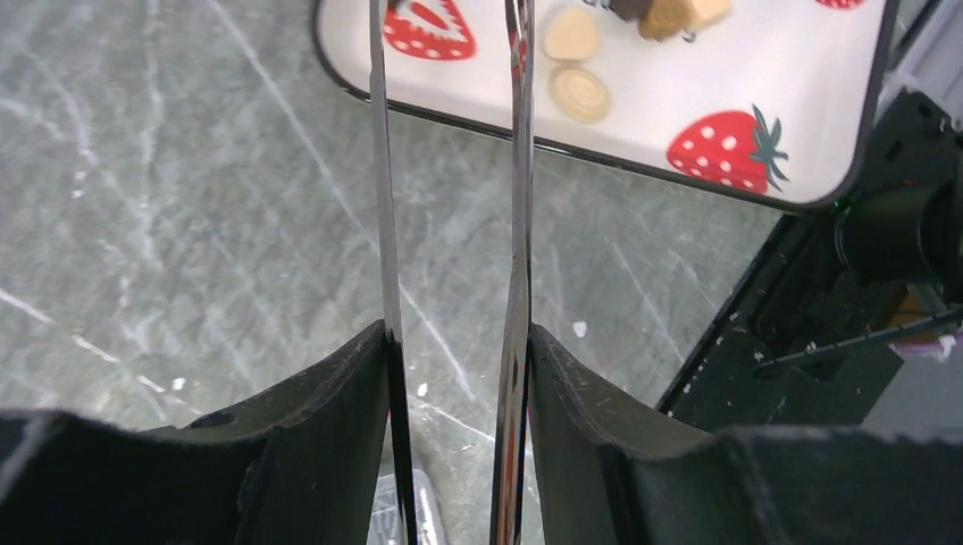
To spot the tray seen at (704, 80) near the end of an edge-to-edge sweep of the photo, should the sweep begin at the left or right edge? left
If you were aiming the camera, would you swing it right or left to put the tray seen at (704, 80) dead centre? right
